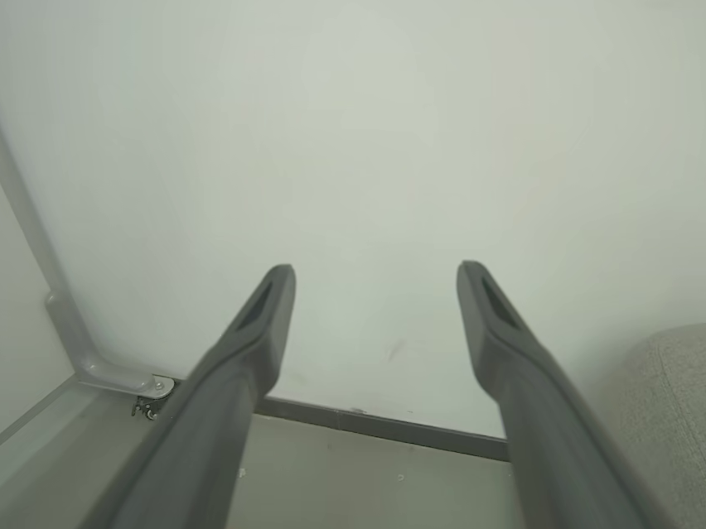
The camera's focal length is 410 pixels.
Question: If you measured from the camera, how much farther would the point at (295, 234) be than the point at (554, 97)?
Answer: About 17.0 cm.

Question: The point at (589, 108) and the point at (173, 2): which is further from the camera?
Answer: The point at (173, 2).

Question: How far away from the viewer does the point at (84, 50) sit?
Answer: About 51.1 cm.

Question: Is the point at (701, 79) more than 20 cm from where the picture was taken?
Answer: Yes.

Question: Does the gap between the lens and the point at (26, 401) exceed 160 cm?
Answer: No.

